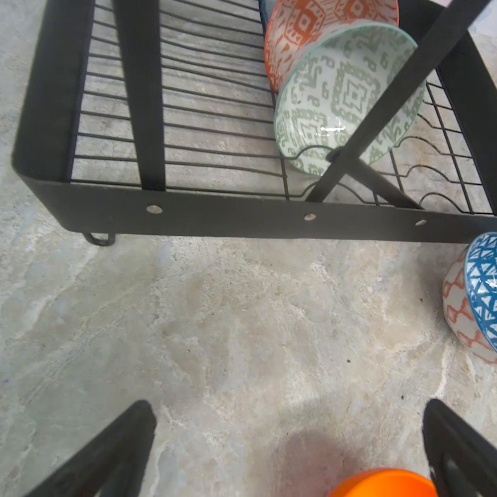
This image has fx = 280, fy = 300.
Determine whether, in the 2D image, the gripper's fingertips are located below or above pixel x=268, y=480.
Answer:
above
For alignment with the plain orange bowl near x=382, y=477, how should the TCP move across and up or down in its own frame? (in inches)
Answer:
2.1 right; 3.3 down
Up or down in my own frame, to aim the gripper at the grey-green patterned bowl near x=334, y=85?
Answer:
up
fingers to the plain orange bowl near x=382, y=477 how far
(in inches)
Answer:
4.0
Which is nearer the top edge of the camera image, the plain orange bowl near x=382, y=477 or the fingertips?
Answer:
the fingertips
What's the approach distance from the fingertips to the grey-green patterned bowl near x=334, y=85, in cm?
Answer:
22.5
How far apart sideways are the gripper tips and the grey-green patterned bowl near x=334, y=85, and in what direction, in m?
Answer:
0.045 right
